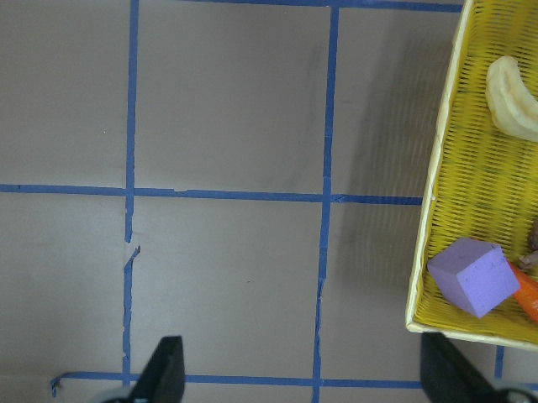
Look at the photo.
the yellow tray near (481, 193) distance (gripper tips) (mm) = 413
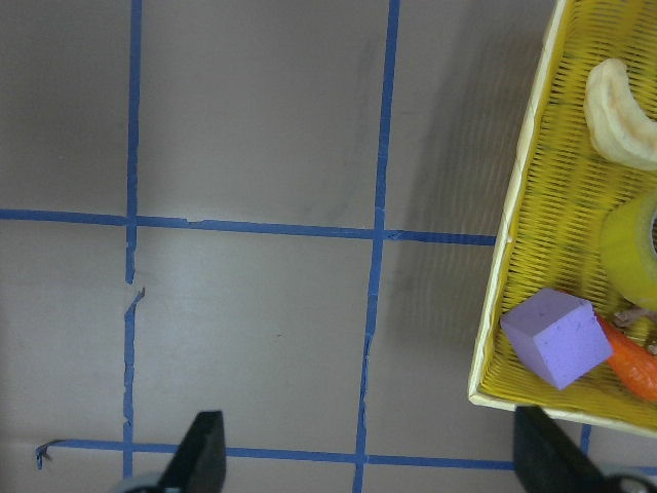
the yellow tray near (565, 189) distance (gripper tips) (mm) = 392
